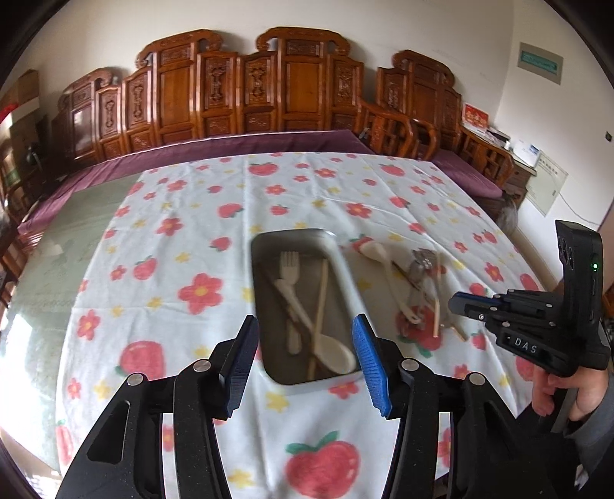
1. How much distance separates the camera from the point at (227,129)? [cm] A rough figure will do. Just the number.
109
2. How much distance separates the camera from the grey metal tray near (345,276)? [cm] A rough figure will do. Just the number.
30
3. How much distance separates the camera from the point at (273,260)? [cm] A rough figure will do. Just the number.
35
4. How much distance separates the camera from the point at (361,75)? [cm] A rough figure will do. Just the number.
102
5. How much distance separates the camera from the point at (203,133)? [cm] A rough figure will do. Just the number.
106
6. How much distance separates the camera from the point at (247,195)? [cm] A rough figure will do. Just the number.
48
